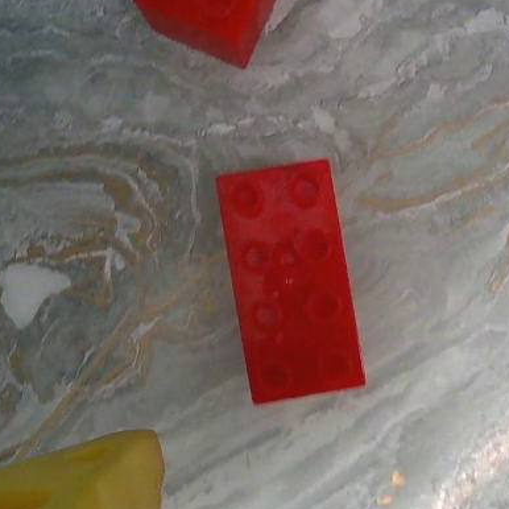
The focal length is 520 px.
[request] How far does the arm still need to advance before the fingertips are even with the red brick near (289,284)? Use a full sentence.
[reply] The along-axis distance from the fingertips to the red brick near (289,284) works out to 0.056 meters.
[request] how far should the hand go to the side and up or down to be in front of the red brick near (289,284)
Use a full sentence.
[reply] To aim the arm at the red brick near (289,284), jog it 0.014 meters left and 0.006 meters up.
